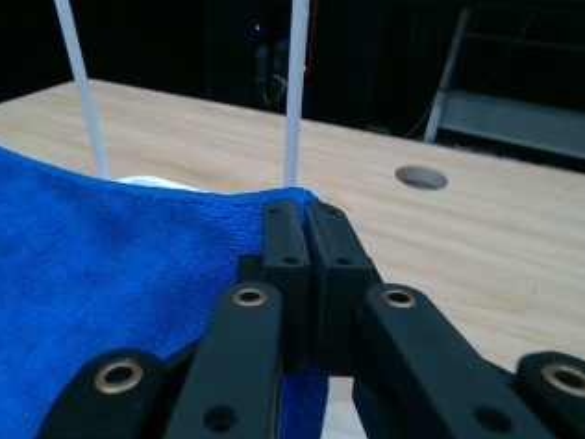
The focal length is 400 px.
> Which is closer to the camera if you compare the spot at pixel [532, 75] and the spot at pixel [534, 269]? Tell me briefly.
the spot at pixel [534, 269]
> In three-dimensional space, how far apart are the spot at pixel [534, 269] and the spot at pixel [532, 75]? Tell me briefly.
Straight line: 1.668 m.
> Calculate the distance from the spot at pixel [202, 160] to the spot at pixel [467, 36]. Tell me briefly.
I'd say 1.304 m.
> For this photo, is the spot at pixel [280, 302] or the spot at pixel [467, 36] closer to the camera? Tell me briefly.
The spot at pixel [280, 302] is the nearer one.
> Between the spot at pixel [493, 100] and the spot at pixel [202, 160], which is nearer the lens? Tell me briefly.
The spot at pixel [202, 160], it seems.
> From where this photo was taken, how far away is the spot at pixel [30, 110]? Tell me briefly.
0.512 m.
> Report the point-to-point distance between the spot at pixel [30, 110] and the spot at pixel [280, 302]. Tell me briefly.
~0.585 m
